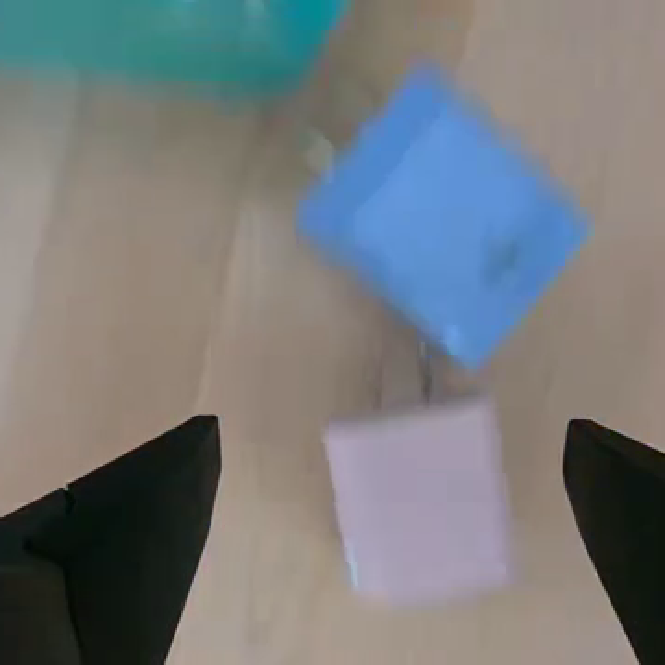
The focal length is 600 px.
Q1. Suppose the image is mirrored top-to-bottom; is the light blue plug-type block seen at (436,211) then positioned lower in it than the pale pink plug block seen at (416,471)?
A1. yes

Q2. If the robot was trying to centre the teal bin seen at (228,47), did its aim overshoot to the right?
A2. yes

